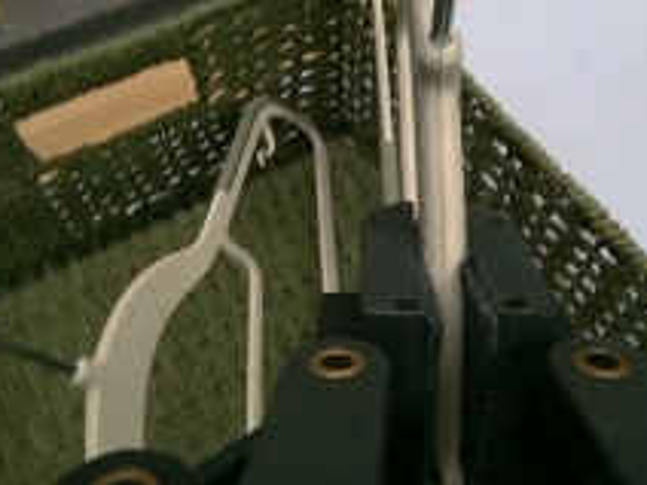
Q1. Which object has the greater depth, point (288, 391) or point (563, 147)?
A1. That would be point (563, 147).

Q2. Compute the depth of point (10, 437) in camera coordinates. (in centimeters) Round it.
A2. 31 centimeters or so.

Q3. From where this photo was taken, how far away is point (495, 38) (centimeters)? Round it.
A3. Depth: 46 centimeters.

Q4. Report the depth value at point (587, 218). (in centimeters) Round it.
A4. Around 24 centimeters.

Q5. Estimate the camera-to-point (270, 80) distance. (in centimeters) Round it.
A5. 36 centimeters.

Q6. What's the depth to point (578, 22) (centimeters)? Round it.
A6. I'd estimate 47 centimeters.

